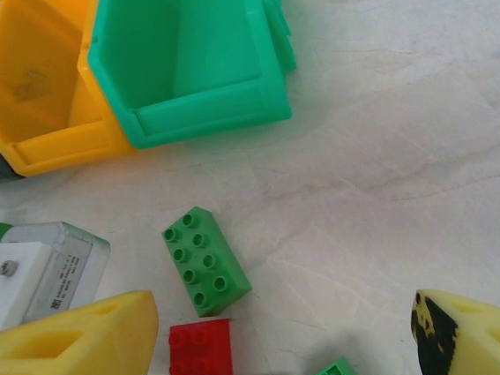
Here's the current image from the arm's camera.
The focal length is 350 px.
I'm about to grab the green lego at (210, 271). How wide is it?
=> 35 millimetres.
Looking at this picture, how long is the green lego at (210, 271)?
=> 65 millimetres.
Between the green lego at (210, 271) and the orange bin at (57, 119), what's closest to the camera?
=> The green lego.
